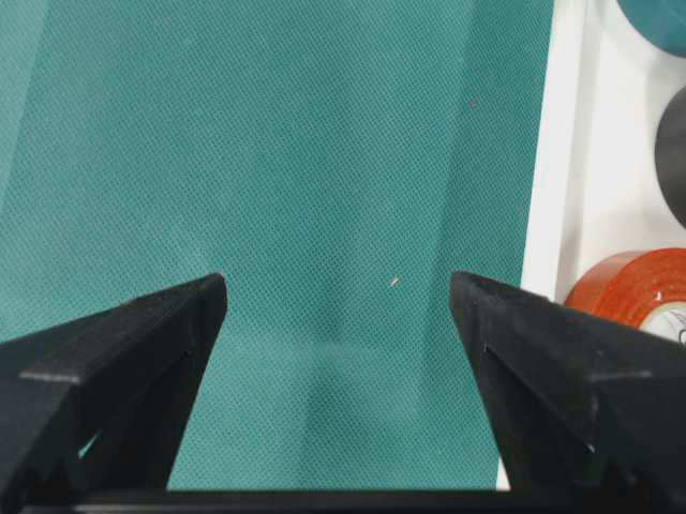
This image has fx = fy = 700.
### Give me the range from the camera to point 264,119. Answer in m.
0.232 m

### What's the spatial distance between point 427,381 and point 464,284, in m?
0.100 m

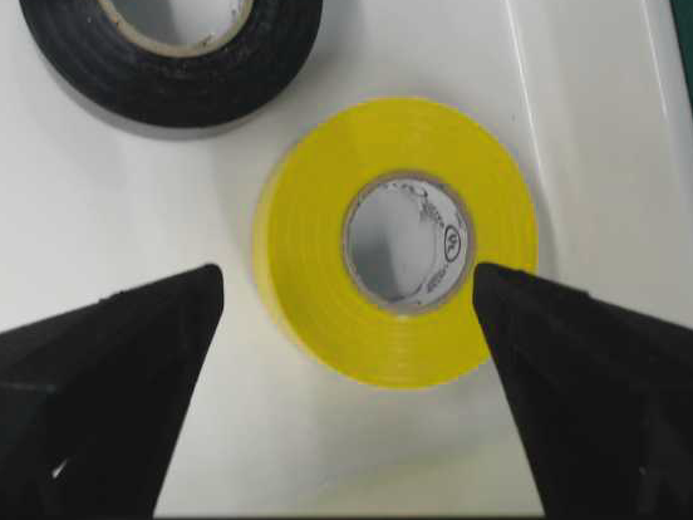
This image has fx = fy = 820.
### Give me the range from the camera to point 437,390. Answer in m.
0.230 m

### What's the spatial distance between point 338,294 and point 211,197, in m?
0.043 m

